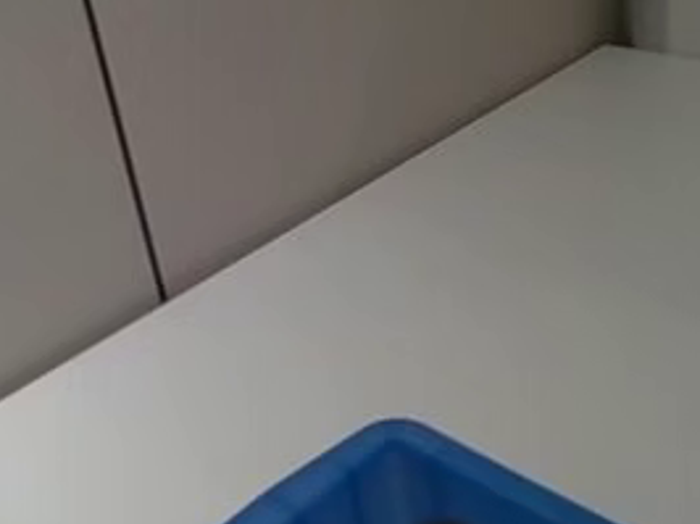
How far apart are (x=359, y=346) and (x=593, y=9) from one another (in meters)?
0.419

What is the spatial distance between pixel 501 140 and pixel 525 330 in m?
0.224

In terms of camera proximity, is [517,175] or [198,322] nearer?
[198,322]

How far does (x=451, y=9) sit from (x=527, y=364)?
0.963 feet

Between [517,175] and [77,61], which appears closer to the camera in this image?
[77,61]

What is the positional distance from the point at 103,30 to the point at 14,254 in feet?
0.387

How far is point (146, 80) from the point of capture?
52.2 centimetres

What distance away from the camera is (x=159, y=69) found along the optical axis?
1.729 ft

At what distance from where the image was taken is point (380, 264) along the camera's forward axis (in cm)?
57.4

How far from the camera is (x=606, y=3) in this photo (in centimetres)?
81.8

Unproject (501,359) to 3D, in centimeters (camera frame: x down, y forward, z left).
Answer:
(4.4, 48.8, -6.8)

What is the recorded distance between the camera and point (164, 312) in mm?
552

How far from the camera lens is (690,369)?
465mm

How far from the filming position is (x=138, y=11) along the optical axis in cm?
50.8

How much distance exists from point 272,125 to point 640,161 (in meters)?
0.225

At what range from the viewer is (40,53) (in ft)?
1.553

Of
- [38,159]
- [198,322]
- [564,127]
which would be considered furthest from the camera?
[564,127]

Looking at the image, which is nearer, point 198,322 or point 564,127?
point 198,322

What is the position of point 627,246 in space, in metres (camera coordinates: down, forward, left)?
(-0.009, 0.560, -0.144)

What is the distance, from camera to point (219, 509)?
42.2cm

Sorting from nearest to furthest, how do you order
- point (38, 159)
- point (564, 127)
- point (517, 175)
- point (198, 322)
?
point (38, 159)
point (198, 322)
point (517, 175)
point (564, 127)

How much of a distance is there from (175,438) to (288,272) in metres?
0.144

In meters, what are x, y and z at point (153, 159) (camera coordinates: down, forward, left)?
(-0.054, 0.540, 0.104)
